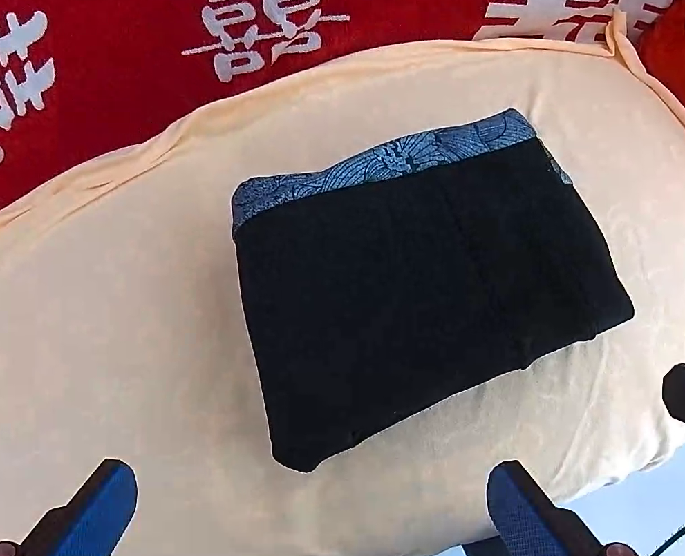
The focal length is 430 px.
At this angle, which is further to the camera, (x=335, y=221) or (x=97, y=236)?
(x=97, y=236)

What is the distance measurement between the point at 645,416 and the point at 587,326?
0.177 meters

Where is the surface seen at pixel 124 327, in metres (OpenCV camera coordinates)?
(-0.222, 0.046, 0.390)

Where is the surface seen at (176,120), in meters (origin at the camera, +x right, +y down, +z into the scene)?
(-0.197, -0.201, 0.468)

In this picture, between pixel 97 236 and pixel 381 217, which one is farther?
pixel 97 236

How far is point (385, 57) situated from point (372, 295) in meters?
0.336

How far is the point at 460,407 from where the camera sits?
1.114ft

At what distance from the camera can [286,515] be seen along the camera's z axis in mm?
328

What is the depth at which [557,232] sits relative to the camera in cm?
31.3

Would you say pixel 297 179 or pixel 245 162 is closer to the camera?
pixel 297 179

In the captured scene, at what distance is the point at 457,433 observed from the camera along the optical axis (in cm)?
33.6

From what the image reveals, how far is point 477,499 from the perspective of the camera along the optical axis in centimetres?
33.0

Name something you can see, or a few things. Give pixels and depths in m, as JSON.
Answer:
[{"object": "black pants", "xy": [417, 291], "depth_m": 0.292}, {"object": "red cover", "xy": [99, 7], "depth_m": 0.317}, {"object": "cream cloth", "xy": [85, 353], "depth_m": 0.382}]

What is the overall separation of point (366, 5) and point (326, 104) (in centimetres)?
13.4

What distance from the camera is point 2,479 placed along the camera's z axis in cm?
32.8

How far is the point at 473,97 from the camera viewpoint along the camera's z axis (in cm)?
46.4

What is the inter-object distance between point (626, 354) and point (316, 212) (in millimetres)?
334

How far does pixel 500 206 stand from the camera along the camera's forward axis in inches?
12.28
